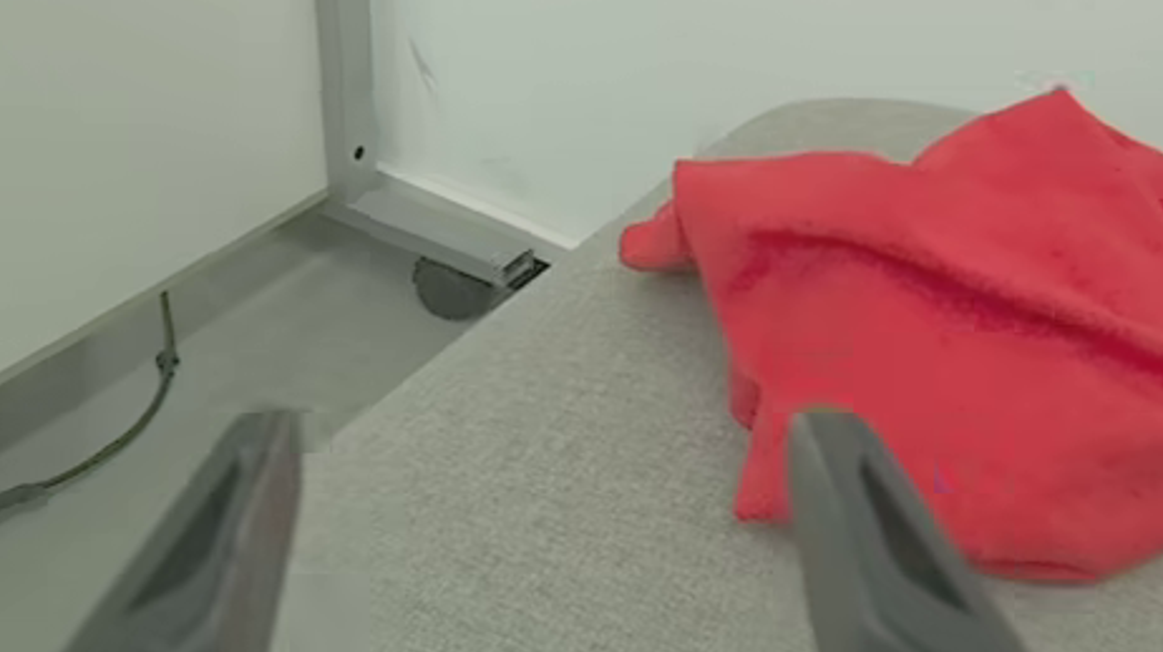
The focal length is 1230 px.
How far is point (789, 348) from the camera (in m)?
0.328
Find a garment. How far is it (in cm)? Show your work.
Location: (985, 328)
Edges: (987, 114), (1078, 581)
Apparent size = √((1078 − 987)² + (581 − 114)²) = 476 px
True size ≈ 12.6 cm
Distance from the camera = focal length × true size ÷ apparent size = 1230 × 12.6 ÷ 476 = 32.6 cm
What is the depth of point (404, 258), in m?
1.019
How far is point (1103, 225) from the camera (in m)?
0.328
